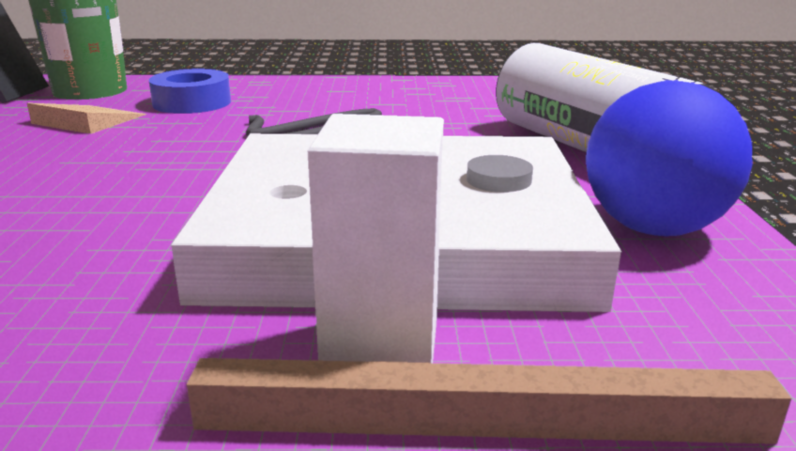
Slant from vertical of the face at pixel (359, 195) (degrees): 0°
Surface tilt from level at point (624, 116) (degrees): 50°
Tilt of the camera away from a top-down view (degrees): 65°
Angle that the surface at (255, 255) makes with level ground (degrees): 90°
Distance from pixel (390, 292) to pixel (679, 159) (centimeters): 13.7 cm
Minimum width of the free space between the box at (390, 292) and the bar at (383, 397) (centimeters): 1.0 cm
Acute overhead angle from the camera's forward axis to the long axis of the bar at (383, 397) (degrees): 89°
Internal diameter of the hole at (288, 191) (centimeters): 1.6 cm
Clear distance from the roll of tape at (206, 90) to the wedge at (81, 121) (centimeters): 1.0 cm
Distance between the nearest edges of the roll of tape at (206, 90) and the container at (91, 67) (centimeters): 4.0 cm
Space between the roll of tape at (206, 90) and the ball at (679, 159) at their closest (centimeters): 28.0 cm
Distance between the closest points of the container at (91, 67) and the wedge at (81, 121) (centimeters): 1.9 cm
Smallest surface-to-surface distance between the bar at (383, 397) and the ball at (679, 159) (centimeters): 9.3 cm
